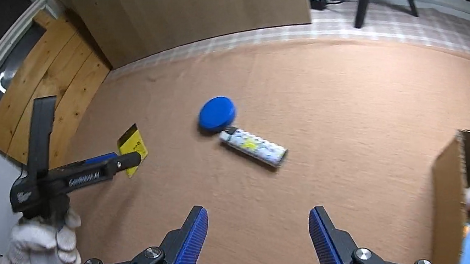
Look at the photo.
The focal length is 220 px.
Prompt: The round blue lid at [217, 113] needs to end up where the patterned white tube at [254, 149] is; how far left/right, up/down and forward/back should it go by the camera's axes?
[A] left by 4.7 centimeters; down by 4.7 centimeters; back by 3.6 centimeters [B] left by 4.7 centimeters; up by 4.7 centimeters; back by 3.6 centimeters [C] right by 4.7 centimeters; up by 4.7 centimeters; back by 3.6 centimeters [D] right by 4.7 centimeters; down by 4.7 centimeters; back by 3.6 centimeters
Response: D

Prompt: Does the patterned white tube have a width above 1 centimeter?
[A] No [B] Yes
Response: B

